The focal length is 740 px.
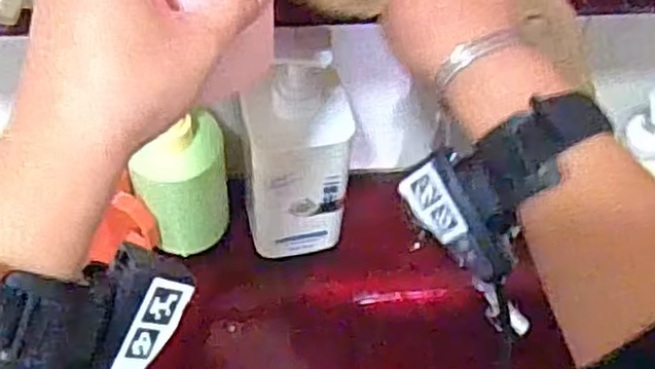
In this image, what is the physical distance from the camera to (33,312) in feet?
0.780

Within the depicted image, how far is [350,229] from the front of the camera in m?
0.698

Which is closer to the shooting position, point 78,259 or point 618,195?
point 78,259

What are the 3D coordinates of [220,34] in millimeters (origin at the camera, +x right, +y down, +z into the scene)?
(-42, -58, 280)

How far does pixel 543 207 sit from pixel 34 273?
21.0 cm

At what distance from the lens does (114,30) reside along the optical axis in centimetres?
25.3

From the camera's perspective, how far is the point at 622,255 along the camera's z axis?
1.050ft

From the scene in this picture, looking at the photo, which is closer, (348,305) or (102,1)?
(102,1)

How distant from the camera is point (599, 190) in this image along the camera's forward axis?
12.54 inches

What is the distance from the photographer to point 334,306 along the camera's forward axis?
0.701 m

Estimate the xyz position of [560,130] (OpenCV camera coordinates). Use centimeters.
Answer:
(9.9, -2.3, 31.7)

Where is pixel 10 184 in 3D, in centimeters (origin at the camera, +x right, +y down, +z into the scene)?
(-10.6, 0.0, 24.2)

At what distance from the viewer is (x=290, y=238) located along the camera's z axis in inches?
25.77

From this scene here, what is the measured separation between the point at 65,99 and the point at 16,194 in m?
0.036

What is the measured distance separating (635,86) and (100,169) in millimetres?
479

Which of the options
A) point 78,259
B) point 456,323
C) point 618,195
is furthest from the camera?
point 456,323

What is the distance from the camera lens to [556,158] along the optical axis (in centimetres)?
31.9

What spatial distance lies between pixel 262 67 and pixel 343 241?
357 mm

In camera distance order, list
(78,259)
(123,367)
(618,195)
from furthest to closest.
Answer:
(618,195)
(123,367)
(78,259)

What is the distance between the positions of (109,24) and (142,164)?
0.322 metres

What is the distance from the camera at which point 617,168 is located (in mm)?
320

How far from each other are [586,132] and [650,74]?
323 millimetres

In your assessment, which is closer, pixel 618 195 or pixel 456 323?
pixel 618 195
